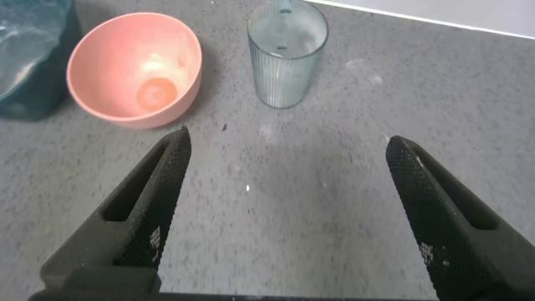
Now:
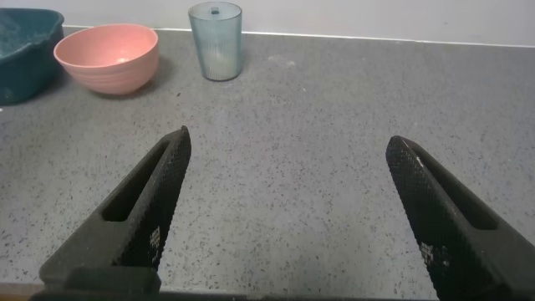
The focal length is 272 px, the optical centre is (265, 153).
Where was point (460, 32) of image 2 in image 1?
out of view
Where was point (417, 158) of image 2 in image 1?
on the gripper
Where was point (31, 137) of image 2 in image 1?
[57, 182]
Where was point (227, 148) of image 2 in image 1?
[280, 238]
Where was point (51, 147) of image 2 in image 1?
[80, 203]
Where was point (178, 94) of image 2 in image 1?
[224, 127]
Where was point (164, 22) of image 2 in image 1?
out of view
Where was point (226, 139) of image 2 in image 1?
[279, 222]
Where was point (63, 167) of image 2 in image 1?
hidden
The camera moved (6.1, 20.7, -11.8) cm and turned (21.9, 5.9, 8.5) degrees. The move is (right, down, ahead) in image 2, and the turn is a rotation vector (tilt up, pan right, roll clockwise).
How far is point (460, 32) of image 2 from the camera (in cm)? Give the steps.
Same point in image 1: out of view, so can't triangulate
Estimated depth: about 61.0 cm
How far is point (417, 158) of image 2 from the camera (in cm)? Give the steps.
Same point in image 1: it moves with the camera, so can't triangulate
Estimated depth: about 10.1 cm
